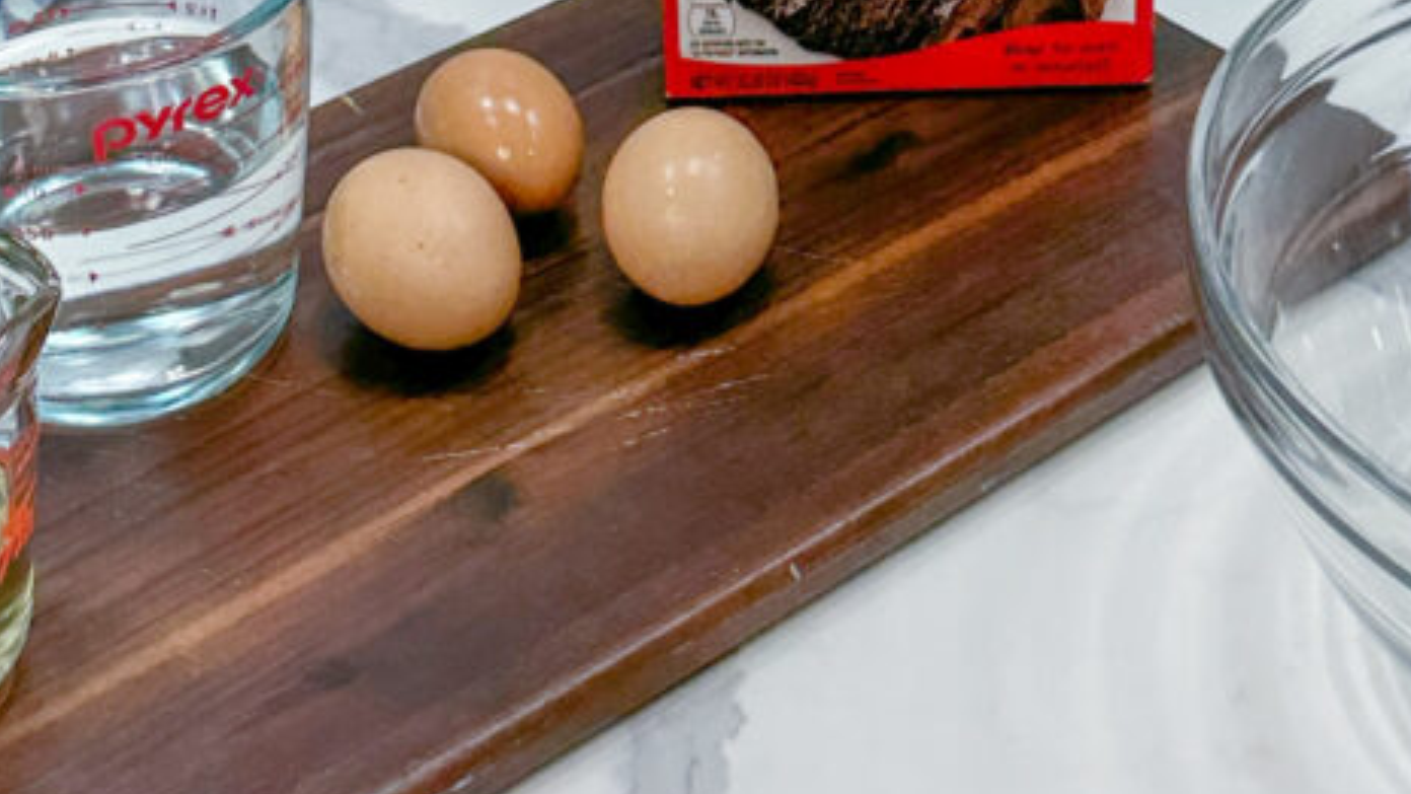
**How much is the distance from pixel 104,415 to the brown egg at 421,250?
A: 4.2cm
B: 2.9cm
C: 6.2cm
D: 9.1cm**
D

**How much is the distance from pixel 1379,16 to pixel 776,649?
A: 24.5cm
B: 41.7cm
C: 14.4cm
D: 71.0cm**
A

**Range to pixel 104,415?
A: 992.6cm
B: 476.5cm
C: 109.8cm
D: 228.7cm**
C

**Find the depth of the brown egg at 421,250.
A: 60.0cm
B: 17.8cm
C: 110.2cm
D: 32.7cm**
C

